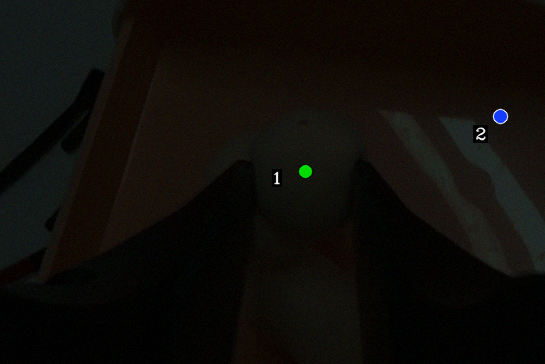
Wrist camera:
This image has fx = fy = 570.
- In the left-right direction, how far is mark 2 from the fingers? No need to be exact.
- right 7 centimetres
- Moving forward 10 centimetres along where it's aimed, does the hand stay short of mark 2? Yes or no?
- no
